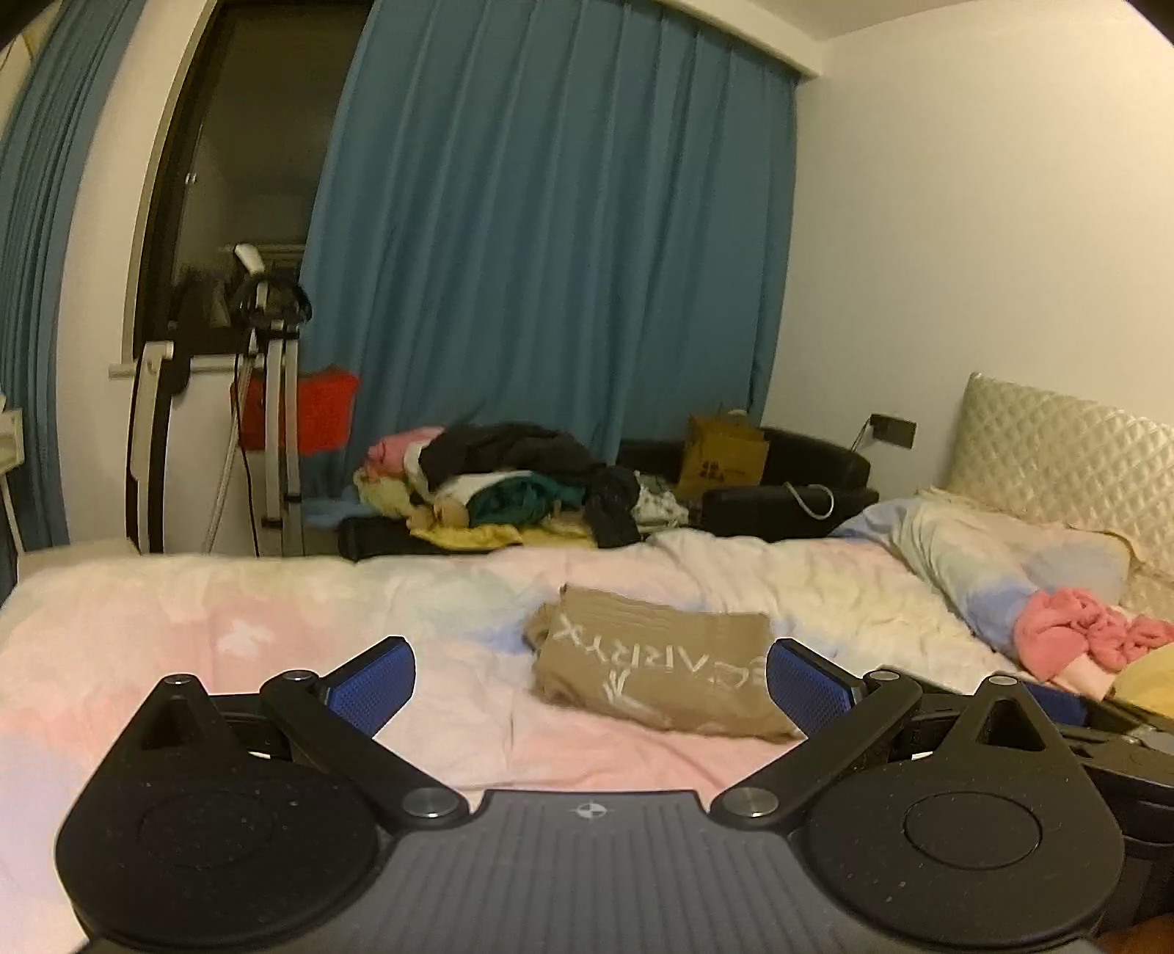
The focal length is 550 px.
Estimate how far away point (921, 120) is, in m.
1.337
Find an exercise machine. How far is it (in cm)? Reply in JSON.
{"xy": [274, 422], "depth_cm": 103.9}
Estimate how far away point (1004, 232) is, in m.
1.162
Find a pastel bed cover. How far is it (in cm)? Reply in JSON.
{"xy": [221, 624], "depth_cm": 49.5}
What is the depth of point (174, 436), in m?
1.396
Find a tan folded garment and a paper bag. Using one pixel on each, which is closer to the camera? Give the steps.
Tan folded garment: pixel (661, 672), depth ≈ 52.1 cm
Paper bag: pixel (723, 456), depth ≈ 190.5 cm
Compare the depths: 52.1 < 190.5
Closer to the camera: tan folded garment
